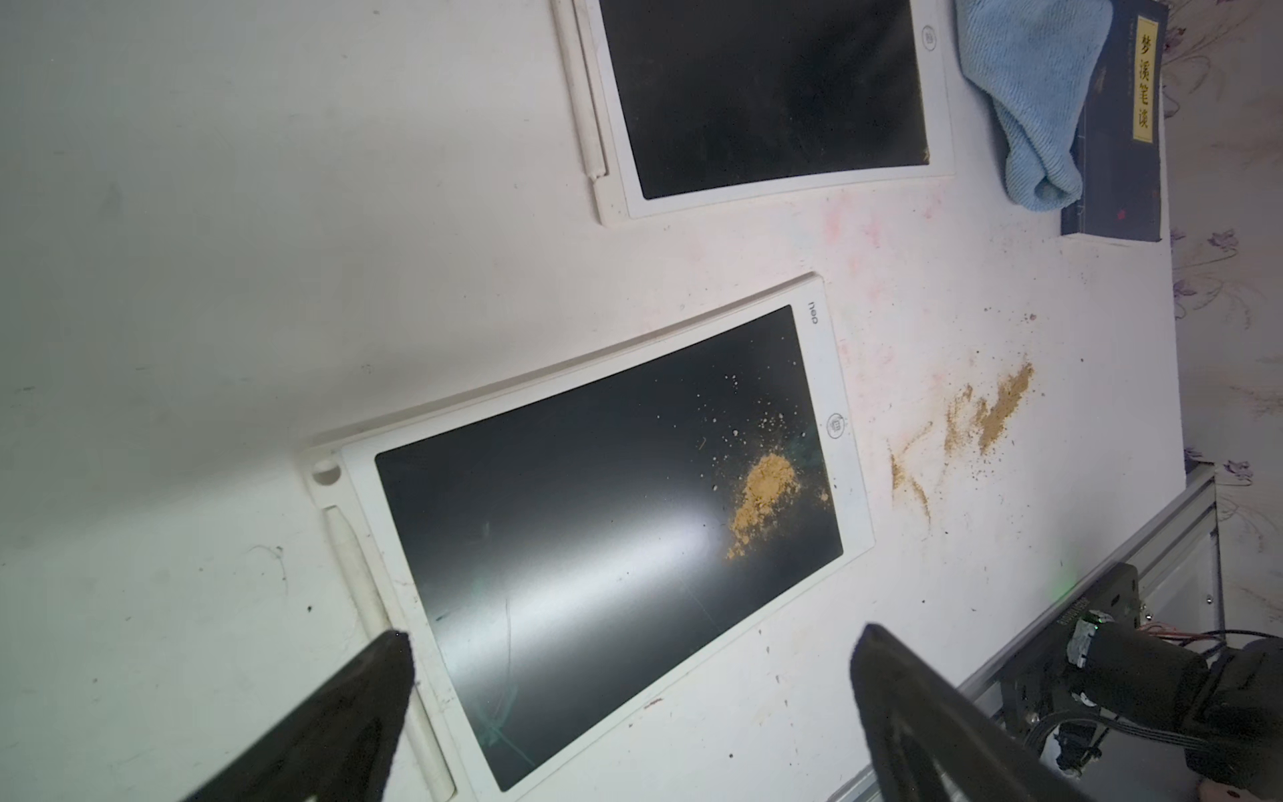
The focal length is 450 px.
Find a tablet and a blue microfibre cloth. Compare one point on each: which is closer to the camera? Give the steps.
Tablet: at (590, 519), depth ≈ 20.1 cm
Blue microfibre cloth: at (1031, 45), depth ≈ 28.2 cm
Depths: 20.1 < 28.2
Closer: tablet
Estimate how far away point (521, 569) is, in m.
0.190
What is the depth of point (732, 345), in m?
0.229
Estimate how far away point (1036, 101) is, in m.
0.286
